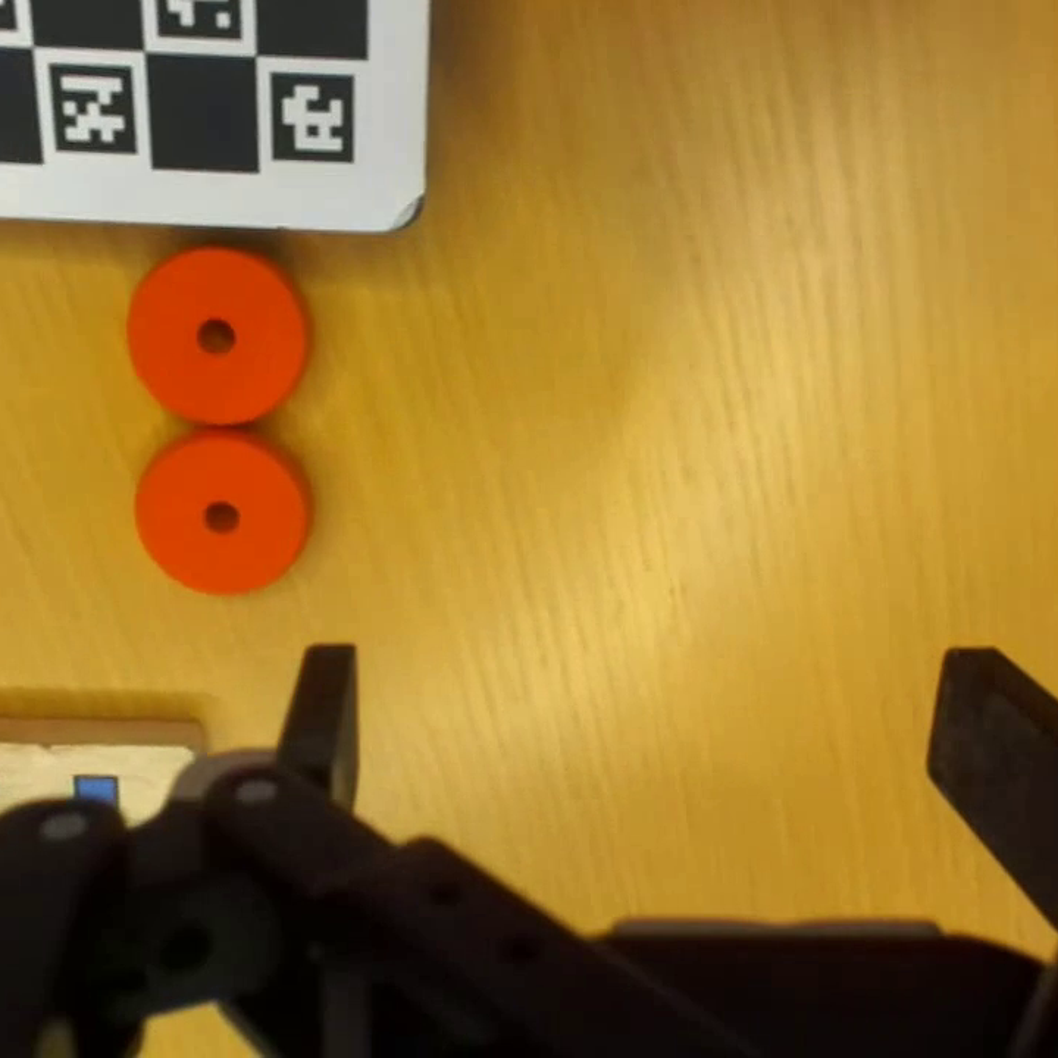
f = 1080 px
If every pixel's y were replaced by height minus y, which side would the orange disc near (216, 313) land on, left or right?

left

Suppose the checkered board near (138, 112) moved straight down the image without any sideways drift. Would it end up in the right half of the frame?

no

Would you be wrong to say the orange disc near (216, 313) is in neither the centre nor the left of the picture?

yes

